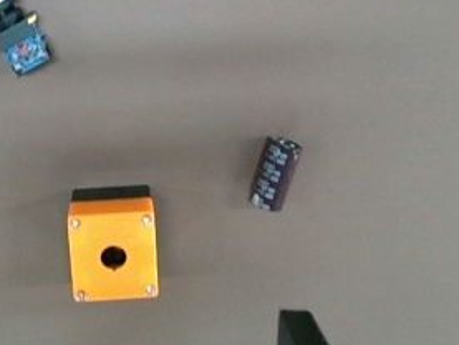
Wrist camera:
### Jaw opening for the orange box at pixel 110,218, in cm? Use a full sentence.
To fit around the orange box at pixel 110,218, the fingers should spread 7.0 centimetres.

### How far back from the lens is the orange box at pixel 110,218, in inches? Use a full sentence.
The estimated depth of the orange box at pixel 110,218 from the camera is 20.8 inches.

